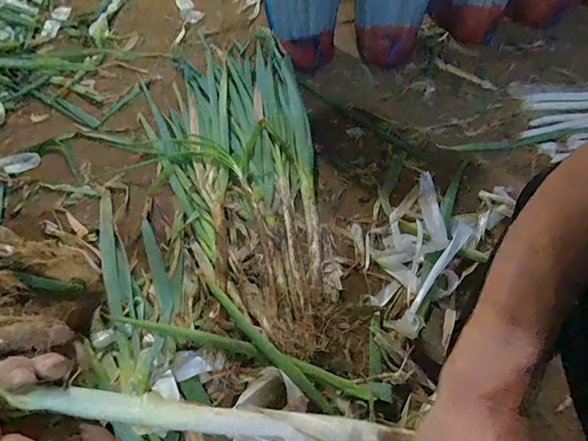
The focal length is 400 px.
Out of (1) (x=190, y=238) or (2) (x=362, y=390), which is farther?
(1) (x=190, y=238)

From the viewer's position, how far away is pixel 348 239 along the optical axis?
94.2 cm

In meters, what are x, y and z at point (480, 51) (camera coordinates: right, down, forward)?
(0.747, -0.678, 1.618)

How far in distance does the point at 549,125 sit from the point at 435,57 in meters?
0.452

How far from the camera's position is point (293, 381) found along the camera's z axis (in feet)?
2.440

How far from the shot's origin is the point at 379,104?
50.63 inches

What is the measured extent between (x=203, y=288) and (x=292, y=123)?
1.645ft

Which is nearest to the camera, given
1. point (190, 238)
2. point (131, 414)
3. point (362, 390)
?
point (131, 414)

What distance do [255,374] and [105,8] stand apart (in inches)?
62.88

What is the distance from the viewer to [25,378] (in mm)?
268

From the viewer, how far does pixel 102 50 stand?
146.5 centimetres

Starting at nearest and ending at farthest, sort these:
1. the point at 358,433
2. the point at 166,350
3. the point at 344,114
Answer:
the point at 358,433
the point at 166,350
the point at 344,114

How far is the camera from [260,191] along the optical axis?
1000 millimetres

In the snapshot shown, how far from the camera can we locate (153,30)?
1543mm

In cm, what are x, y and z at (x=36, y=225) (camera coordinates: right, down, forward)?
(-66.0, 1.2, 103.5)

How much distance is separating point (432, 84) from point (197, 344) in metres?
1.097

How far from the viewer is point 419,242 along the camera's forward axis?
902 mm

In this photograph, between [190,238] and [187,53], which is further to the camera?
[187,53]

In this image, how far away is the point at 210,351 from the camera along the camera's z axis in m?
0.819

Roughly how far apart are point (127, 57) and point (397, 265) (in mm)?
1189

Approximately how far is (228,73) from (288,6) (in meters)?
0.264

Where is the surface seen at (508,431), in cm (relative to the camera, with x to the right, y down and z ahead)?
(15.1, 14.9, 28.5)
